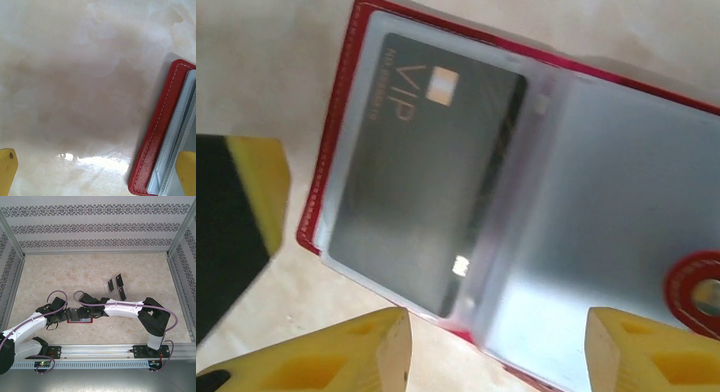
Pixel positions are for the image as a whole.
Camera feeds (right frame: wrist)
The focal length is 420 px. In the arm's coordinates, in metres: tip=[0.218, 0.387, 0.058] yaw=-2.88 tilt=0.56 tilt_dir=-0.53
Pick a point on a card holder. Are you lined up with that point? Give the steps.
Card holder: at (632, 199)
Spot straight below the gripper: (548, 276)
Offset right in the image: about 0.024 m
Offset up in the image: about 0.026 m
Image right, in the arm's axes = (cos(yaw), sin(yaw)) = (cos(-2.88), sin(-2.88)) = (-0.966, -0.259)
Image up, in the arm's axes = (-sin(yaw), cos(yaw)) = (0.259, -0.966)
Move = offset right * image right + offset up * image up = 0.024 * (-0.966, -0.259) + 0.026 * (0.259, -0.966) = (-0.016, -0.031) m
New position = tip + move = (0.218, 0.387) + (-0.016, -0.031) = (0.202, 0.356) m
Distance to move = sqrt((-0.016)^2 + (-0.031)^2) = 0.035 m
Lined up (within 0.02 m)? 0.035 >= 0.02, so no
